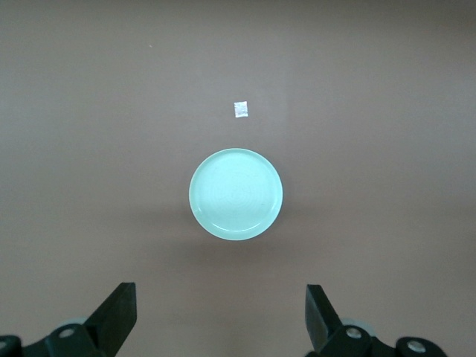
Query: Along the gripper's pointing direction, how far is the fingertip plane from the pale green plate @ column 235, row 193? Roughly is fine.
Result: 17 inches.
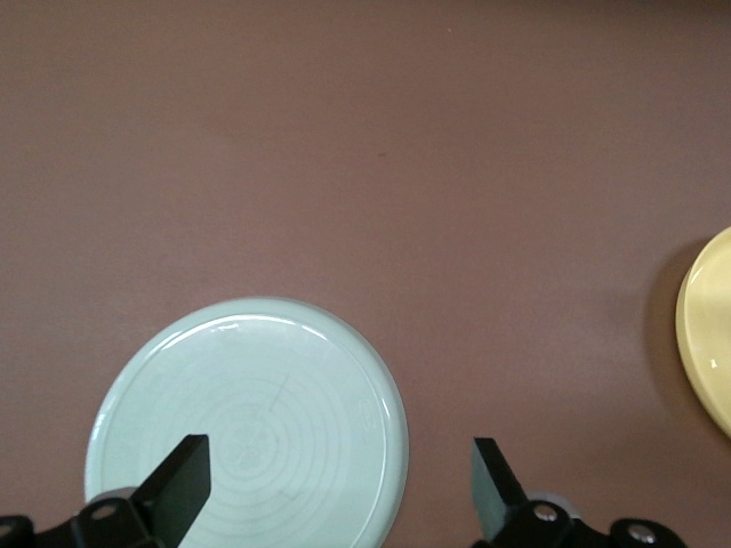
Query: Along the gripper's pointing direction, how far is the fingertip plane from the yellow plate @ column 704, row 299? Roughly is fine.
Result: 6 inches.
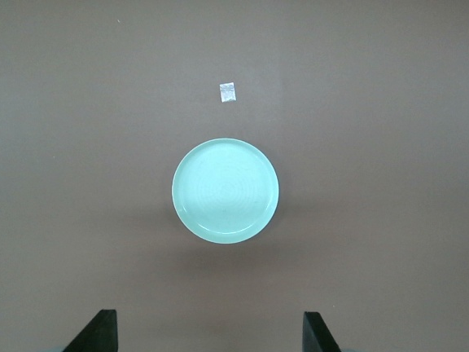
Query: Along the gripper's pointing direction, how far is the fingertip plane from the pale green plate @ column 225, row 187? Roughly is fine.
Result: 16 inches.
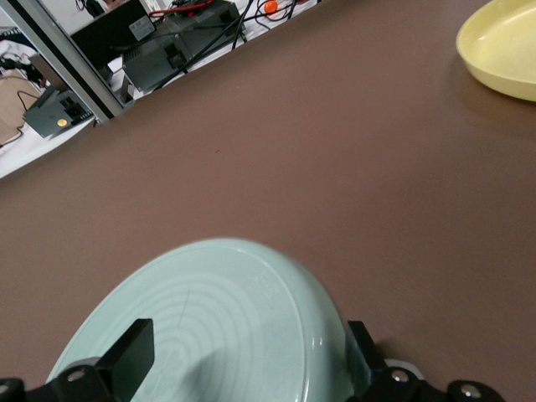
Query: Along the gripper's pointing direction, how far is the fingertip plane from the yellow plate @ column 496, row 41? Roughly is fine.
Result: 4 inches.
